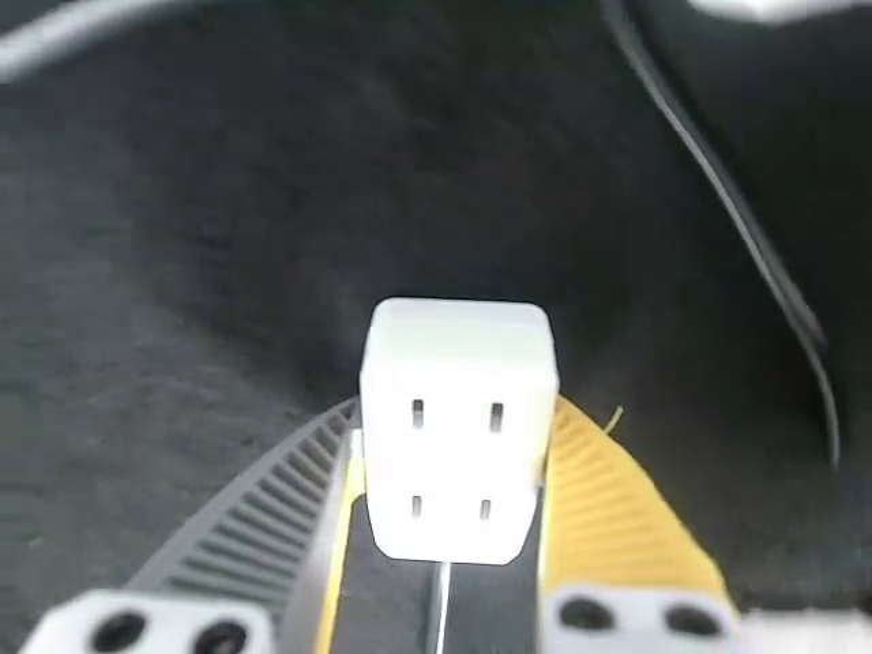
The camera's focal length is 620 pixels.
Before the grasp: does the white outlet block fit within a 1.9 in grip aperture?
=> Yes
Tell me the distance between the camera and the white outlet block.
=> Approximately 4.1 in
